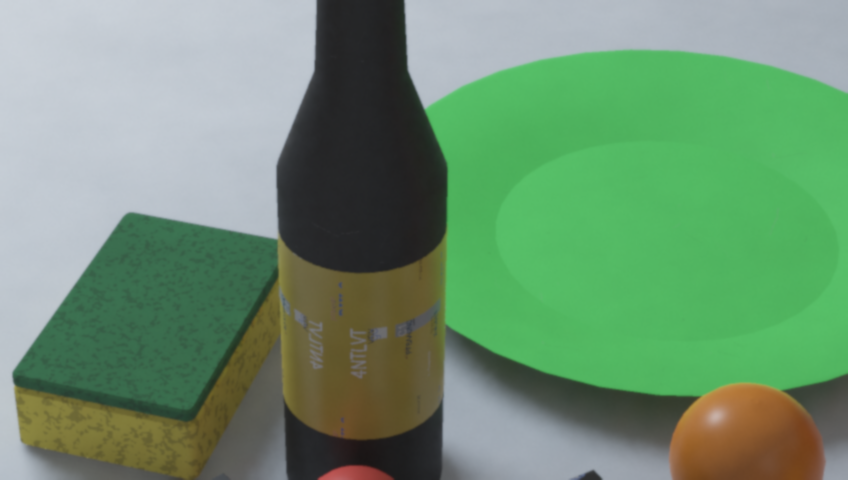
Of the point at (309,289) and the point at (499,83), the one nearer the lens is the point at (309,289).
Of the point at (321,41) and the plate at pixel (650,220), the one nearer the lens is the point at (321,41).
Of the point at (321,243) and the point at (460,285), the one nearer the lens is the point at (321,243).
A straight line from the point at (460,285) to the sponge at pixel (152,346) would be 14.1 cm long.
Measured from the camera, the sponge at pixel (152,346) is 85.5 cm away.
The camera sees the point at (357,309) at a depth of 77.1 cm.
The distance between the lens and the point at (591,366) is 87.9 cm.
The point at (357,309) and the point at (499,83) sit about 29.6 cm from each other.
